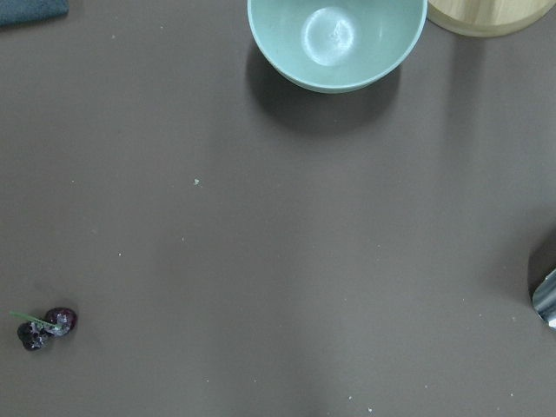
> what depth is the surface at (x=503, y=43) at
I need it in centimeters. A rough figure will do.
Approximately 35 centimeters.
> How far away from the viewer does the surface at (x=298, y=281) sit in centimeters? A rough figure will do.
Approximately 35 centimeters.
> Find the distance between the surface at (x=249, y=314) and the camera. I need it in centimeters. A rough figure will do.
Approximately 35 centimeters.
